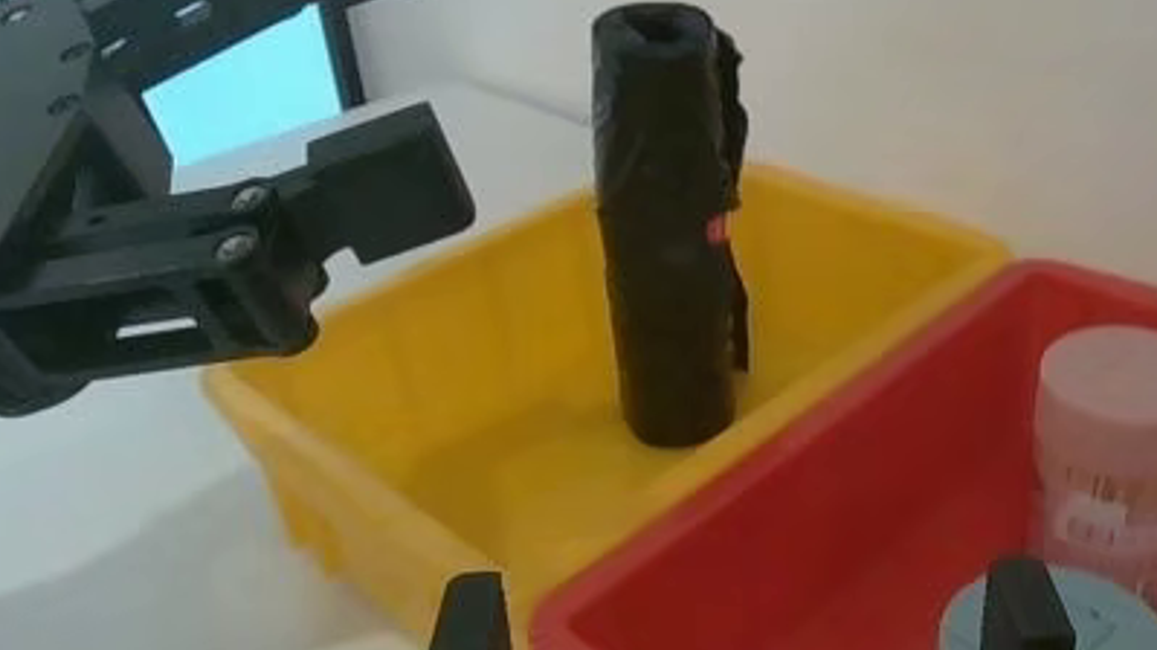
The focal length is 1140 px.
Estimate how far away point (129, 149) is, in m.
0.182
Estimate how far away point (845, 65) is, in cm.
56.2
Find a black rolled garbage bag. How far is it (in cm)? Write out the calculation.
Position in the image: (659, 221)
Endpoints: (669, 4), (669, 448)
Span in the image = 448 - 4 = 444 px
True span ≈ 16.7 cm
Distance = focal length × true span / span in the image = 1140 × 16.7 / 444 = 42.9 cm
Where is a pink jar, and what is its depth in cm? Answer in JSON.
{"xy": [1123, 454], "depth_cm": 31.0}
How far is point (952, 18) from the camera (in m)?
0.501
